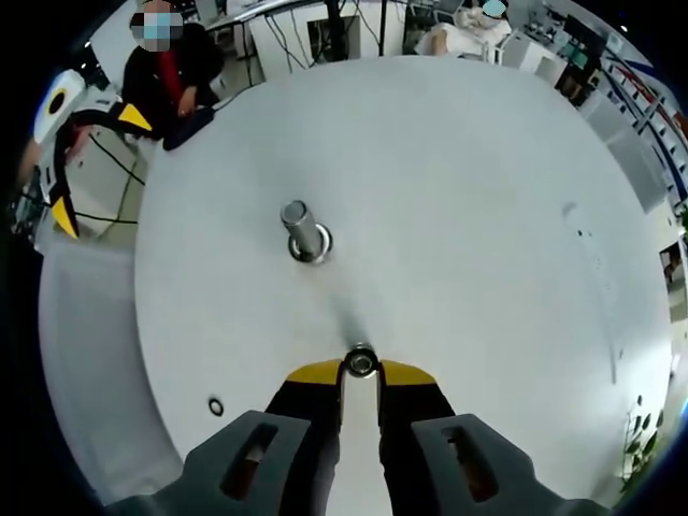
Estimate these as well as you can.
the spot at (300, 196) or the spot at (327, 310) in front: spot at (327, 310)
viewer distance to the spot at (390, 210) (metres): 0.210
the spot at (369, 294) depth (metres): 0.186
